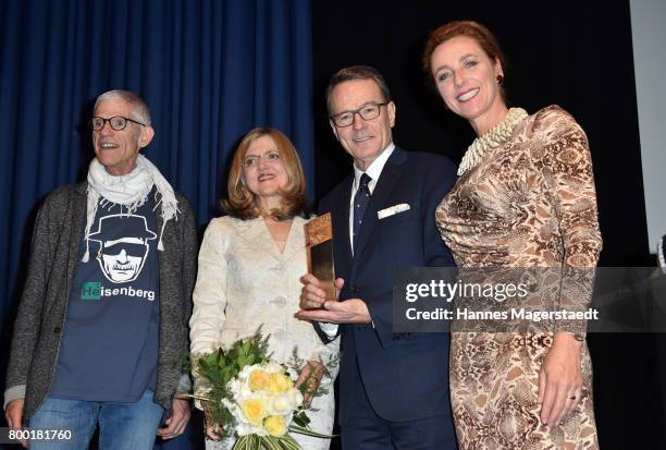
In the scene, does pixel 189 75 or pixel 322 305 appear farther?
pixel 189 75

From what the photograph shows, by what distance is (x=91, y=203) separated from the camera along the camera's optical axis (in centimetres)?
253

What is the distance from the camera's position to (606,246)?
335cm

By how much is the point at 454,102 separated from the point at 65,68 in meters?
2.82

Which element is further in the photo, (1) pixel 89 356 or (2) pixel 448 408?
(1) pixel 89 356

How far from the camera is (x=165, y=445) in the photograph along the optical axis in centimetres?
340

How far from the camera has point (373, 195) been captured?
2.12 meters

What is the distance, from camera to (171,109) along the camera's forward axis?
385 centimetres

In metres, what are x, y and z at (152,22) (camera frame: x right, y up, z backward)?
(-1.07, 1.20, -3.94)

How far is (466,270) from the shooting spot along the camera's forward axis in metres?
1.85

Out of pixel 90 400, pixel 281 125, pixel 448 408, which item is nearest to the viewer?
pixel 448 408

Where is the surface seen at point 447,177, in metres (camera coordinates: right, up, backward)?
(0.36, 0.15, -2.09)

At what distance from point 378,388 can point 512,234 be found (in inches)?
22.9

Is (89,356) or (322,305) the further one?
(89,356)

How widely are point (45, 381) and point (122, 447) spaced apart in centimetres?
35

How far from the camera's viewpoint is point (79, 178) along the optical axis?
3.84m

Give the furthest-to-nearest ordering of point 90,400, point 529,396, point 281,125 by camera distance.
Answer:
1. point 281,125
2. point 90,400
3. point 529,396

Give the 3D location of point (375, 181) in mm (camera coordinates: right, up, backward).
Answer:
(141, 143, -2184)

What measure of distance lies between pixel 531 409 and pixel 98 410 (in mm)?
1543

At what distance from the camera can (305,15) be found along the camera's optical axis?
3.86 metres

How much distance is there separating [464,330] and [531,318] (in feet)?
0.68

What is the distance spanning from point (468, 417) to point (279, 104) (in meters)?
2.47

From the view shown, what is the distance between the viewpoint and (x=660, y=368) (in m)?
3.11
